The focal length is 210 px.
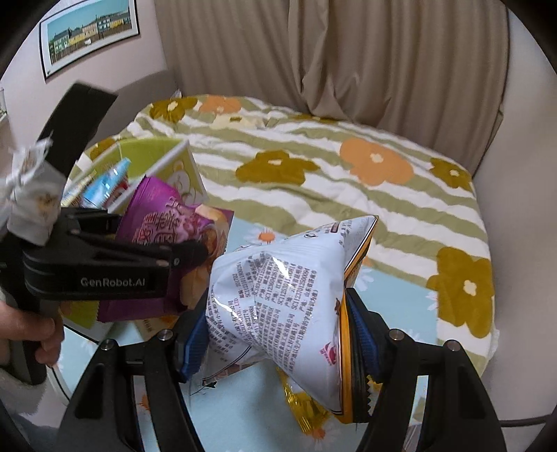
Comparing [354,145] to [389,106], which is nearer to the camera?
[354,145]

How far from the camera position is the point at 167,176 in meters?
0.223

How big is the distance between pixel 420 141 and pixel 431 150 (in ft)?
0.377

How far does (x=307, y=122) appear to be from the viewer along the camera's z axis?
84.6 cm

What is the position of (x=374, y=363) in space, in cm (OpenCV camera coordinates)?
(3.5, 4.6, 6.3)

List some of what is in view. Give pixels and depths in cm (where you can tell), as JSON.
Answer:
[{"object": "white crinkled snack bag", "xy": [278, 289]}, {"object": "box", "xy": [153, 150], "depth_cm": 28.7}, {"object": "light blue daisy-print table", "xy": [393, 296], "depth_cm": 22.7}, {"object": "yellow packet", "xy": [306, 407], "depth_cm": 14.5}, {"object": "purple bag", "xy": [163, 226], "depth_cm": 13.0}]

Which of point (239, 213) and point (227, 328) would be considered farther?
point (239, 213)

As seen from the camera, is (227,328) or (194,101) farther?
(194,101)

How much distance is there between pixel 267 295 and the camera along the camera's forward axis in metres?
0.084

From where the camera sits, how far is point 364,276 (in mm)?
249

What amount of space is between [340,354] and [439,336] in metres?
0.429

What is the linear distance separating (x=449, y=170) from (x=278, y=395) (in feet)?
3.159

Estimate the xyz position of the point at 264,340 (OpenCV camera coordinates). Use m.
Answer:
(-0.006, 0.042, 0.080)

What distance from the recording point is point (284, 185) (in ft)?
1.920

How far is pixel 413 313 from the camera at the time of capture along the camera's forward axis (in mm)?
208

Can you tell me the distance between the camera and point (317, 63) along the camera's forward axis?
73.5cm

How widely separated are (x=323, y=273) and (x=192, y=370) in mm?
65

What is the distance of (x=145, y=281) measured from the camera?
8.1 cm
